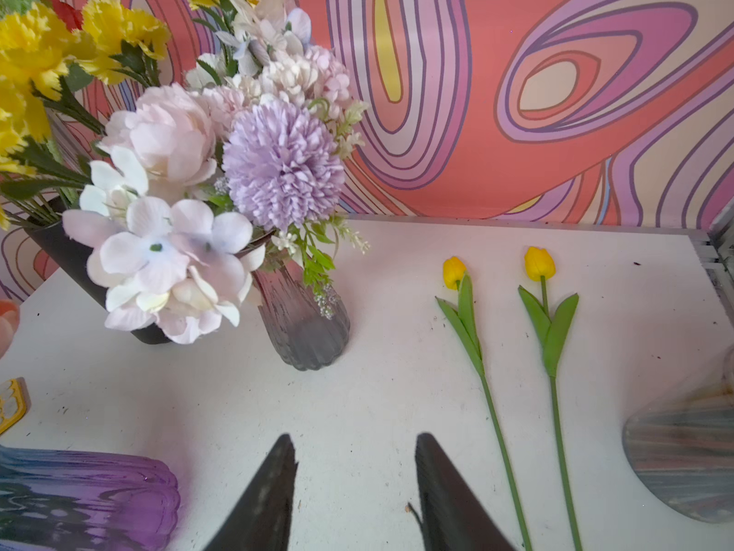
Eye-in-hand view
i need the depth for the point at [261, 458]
13.6 in
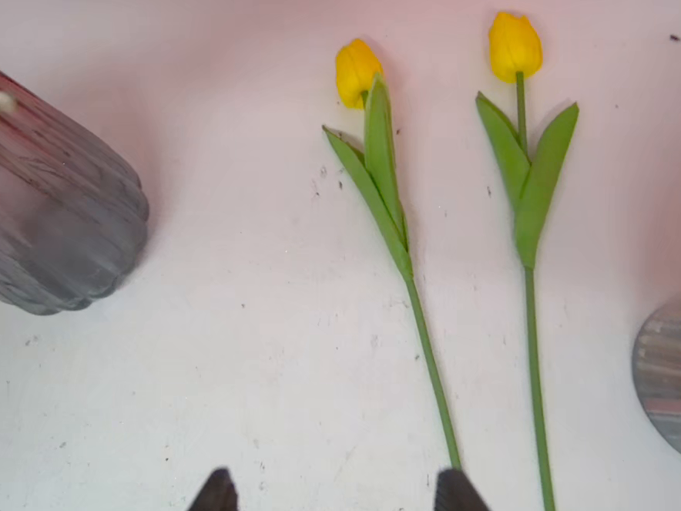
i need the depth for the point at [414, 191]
13.5 in
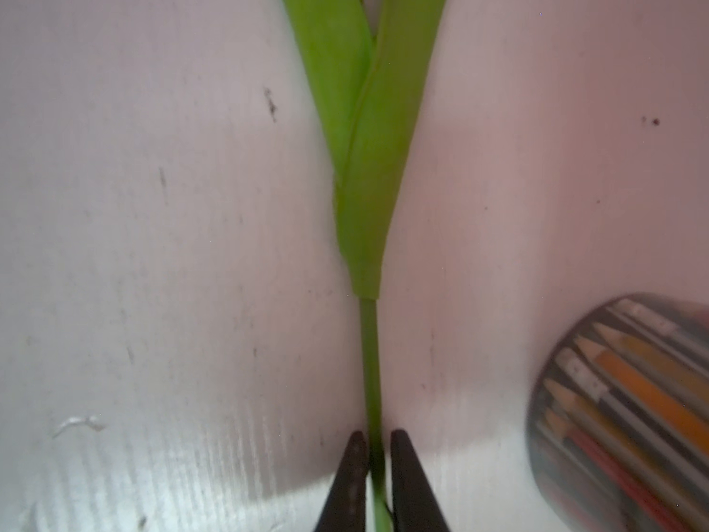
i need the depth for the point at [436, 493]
4.1 in
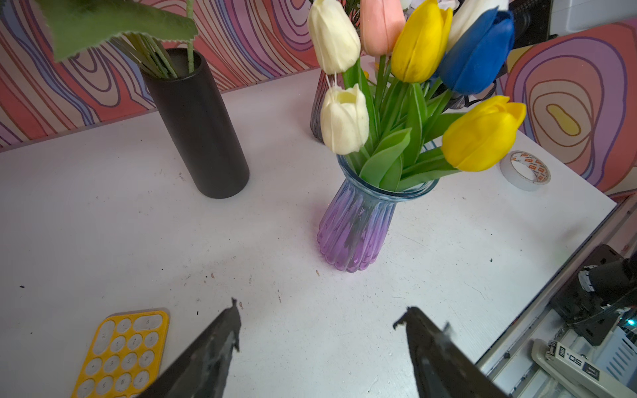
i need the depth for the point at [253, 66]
23.5 in
